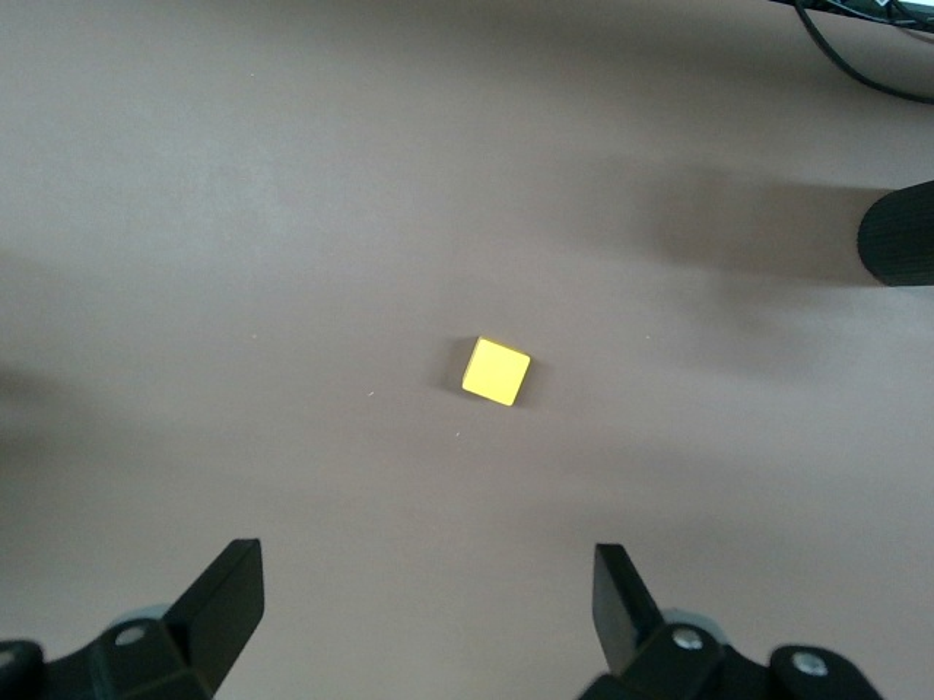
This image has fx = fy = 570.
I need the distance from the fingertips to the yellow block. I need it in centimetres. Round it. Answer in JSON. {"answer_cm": 37}
